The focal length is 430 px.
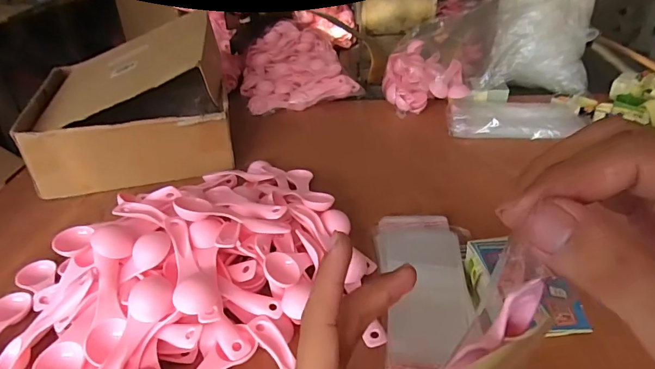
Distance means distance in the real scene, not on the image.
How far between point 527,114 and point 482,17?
262 millimetres

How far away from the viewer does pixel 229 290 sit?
1.315ft

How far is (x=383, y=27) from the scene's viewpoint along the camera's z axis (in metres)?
1.107

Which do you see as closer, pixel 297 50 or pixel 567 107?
pixel 567 107

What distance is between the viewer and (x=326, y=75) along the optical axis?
2.881 ft

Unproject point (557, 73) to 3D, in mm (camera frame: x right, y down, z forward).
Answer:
(438, -212, 828)

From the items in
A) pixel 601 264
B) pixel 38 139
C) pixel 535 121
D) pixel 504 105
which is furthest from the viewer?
pixel 504 105

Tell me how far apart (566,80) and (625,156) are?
2.674ft

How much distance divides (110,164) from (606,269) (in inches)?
23.78

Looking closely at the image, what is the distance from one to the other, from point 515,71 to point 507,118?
0.580 ft

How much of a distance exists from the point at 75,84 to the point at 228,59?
366 mm

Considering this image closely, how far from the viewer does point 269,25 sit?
107.6 cm

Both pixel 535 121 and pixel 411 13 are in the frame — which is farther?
pixel 411 13

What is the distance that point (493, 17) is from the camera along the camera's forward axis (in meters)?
0.875

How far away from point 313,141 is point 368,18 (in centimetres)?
50.2

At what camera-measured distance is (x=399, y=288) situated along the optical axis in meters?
0.240

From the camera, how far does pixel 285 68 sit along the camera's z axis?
90.7 centimetres

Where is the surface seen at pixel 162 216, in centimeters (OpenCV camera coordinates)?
(-16.6, 3.3, 43.7)

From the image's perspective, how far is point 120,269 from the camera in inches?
15.68

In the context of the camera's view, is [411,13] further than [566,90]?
Yes

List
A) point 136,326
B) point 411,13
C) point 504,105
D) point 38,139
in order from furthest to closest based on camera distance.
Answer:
point 411,13 → point 504,105 → point 38,139 → point 136,326

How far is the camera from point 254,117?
0.821 metres

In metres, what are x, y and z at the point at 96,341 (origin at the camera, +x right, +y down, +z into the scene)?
(-0.186, 0.126, 0.349)
